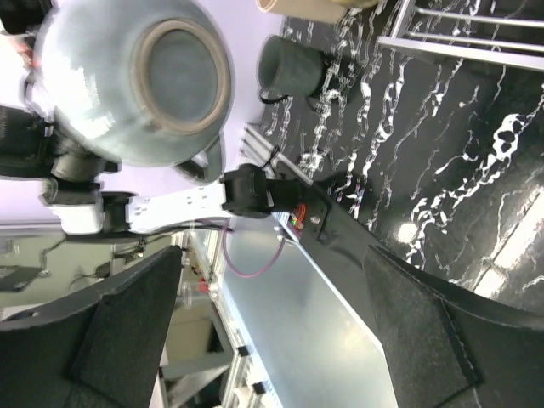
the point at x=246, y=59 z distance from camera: 30.1 in
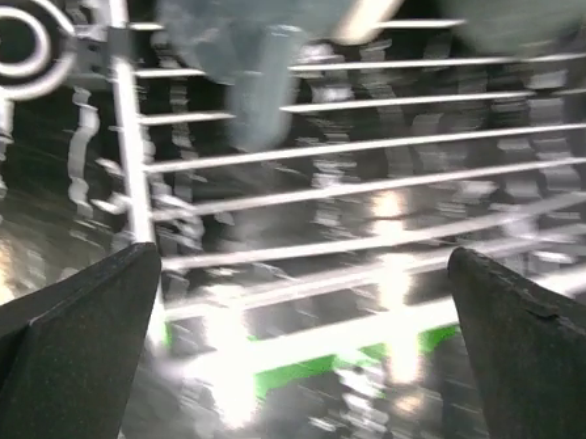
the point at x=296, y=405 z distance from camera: 12.9 in
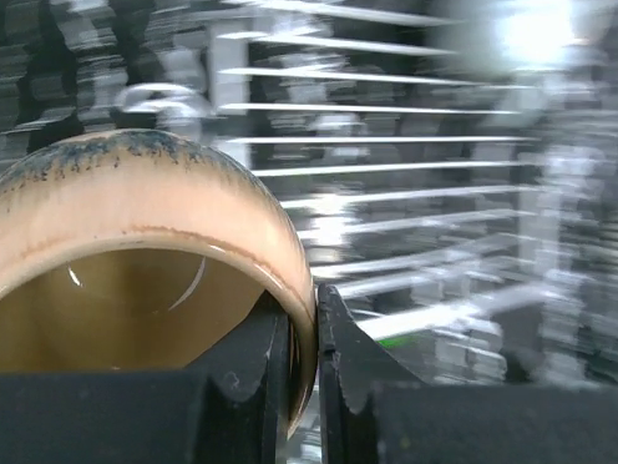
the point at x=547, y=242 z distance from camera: 22.4 in
